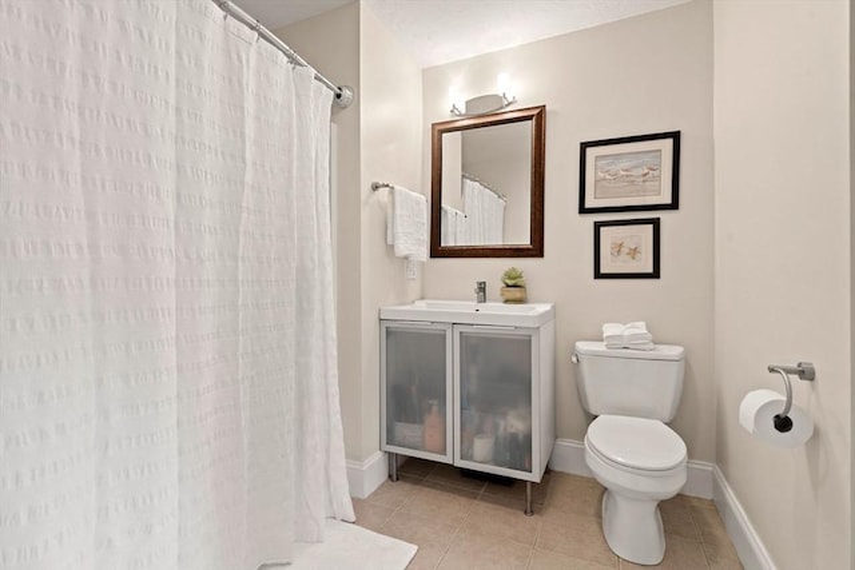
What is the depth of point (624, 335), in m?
1.916
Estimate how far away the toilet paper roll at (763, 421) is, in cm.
113.7
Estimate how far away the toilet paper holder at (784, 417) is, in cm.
110.7
